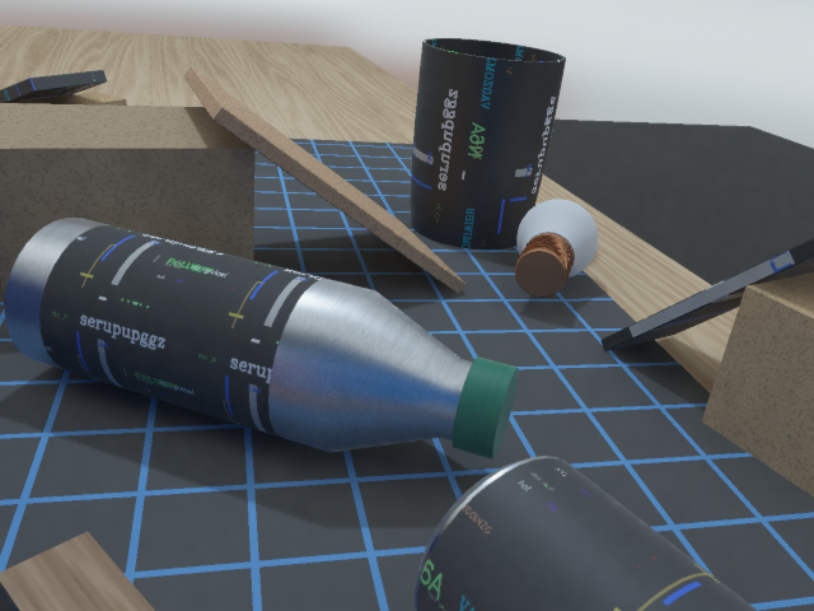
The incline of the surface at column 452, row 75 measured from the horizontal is 90 deg.
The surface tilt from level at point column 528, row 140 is 89 deg.
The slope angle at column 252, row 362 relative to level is 68 deg.
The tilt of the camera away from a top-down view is 64 deg.
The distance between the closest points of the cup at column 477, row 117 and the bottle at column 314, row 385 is 17.0cm.
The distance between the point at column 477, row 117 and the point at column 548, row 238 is 8.2cm.
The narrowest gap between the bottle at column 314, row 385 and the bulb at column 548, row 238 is 11.1cm.
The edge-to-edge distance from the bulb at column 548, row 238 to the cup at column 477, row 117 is 1.7cm.
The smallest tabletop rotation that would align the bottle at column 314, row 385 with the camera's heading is 73 deg.
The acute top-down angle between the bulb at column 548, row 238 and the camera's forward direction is 16 deg.
